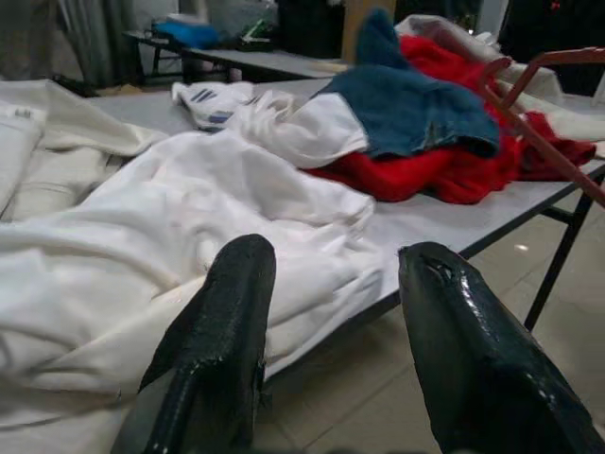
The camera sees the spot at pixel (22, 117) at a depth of 34.0 cm.
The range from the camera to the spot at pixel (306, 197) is 29.6 cm.
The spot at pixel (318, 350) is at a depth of 22.5 cm.
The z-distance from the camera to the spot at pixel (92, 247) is 16.0 cm.
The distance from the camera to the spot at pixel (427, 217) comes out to 36.6 cm.
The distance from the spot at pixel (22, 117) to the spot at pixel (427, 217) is 38.1 cm.
